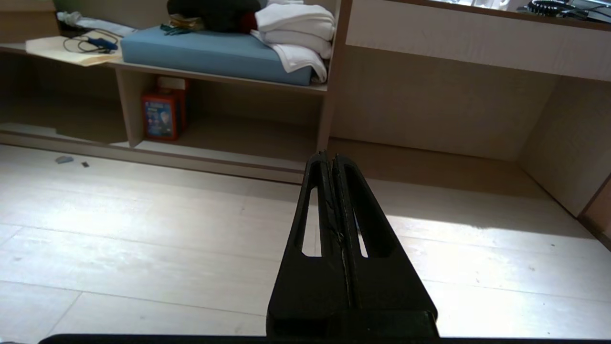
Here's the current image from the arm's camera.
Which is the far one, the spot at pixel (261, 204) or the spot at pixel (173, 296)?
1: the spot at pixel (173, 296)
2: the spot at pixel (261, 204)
2
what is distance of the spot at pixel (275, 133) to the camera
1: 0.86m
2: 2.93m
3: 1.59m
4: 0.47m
3
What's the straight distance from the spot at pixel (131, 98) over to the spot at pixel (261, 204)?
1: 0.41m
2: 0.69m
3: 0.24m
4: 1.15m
2
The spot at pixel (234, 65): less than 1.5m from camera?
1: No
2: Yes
2
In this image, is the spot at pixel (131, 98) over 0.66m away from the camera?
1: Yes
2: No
1
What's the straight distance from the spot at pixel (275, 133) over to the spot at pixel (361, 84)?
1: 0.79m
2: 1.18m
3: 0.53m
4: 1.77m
3
